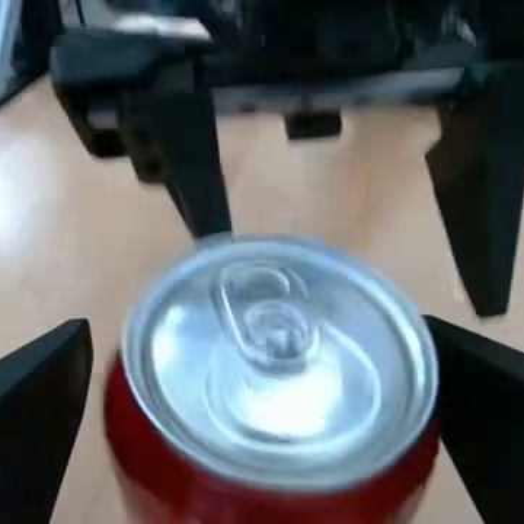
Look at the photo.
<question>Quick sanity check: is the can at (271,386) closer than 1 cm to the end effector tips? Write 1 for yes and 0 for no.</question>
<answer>0</answer>
